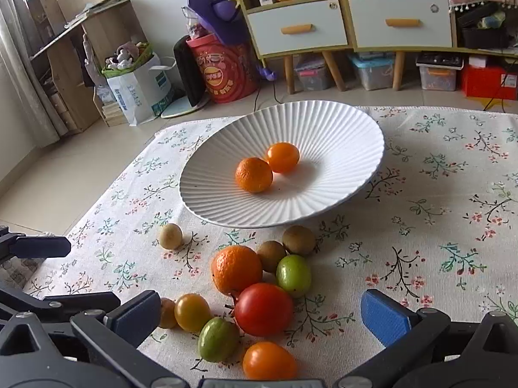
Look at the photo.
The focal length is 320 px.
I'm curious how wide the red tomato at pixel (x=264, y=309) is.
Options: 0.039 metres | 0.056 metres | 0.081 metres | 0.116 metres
0.039 metres
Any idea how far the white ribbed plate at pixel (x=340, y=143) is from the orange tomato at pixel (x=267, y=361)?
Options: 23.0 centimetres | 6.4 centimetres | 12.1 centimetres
23.0 centimetres
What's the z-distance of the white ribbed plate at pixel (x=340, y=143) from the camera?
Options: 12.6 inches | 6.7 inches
12.6 inches
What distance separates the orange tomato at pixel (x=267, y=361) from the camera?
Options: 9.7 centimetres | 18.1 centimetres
18.1 centimetres
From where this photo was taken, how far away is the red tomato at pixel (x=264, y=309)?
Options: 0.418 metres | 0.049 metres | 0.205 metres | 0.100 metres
0.205 metres
